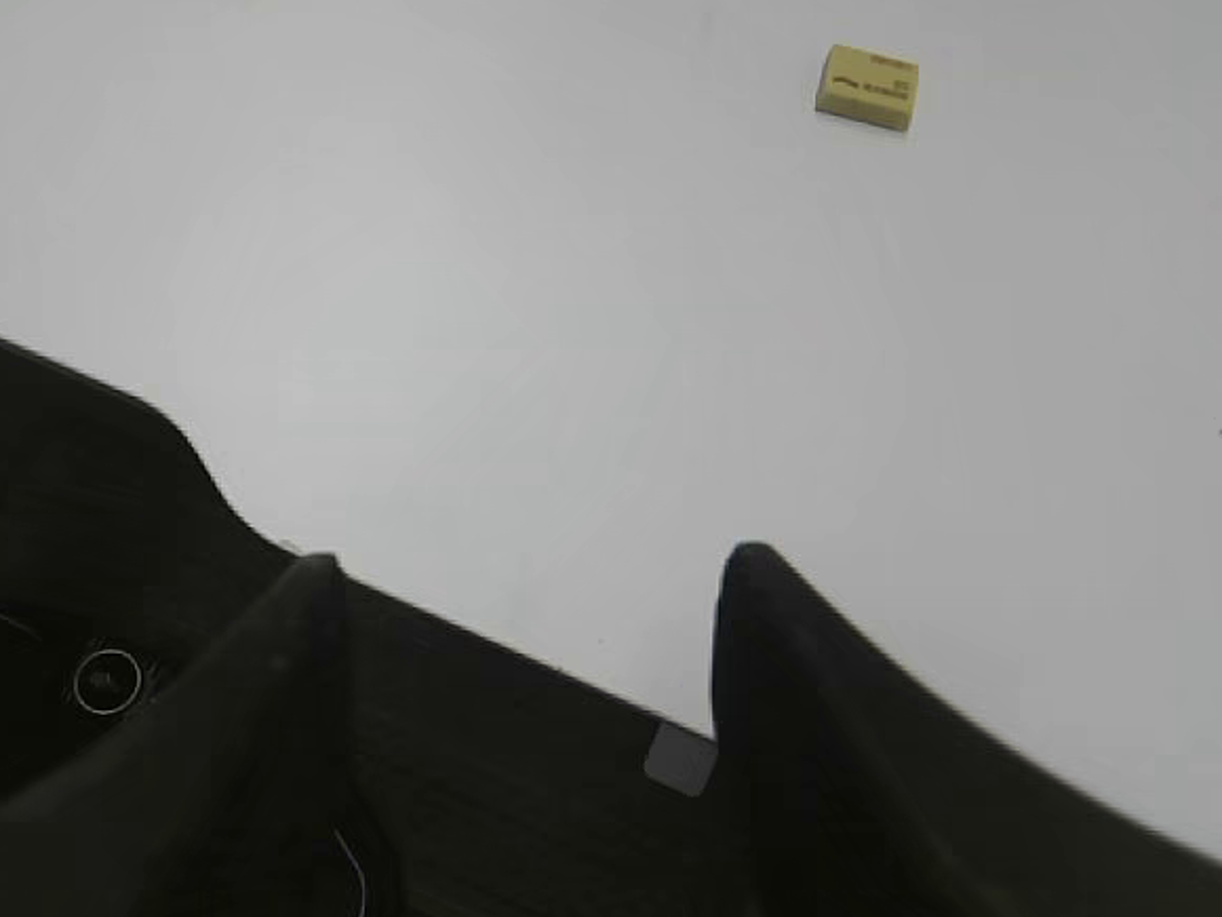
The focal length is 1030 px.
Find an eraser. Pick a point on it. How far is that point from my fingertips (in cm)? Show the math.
Where the fingertips would meet: pixel (542, 629), depth ≈ 12.1 cm
Eraser: pixel (869, 87), depth ≈ 36.1 cm
Ahead = object depth - fingertip depth = 36.1 - 12.1 = 24.0 cm
Right of the fingertips ≈ 11.1 cm
Down from the fingertips ≈ -13.8 cm
Total distance = √(ahead² + right² + down²) = √(24.0² + 11.1² + (-13.8)²) = 29.8 cm
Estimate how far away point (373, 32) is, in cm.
36.8
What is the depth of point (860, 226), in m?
0.356
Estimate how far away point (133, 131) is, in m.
0.349
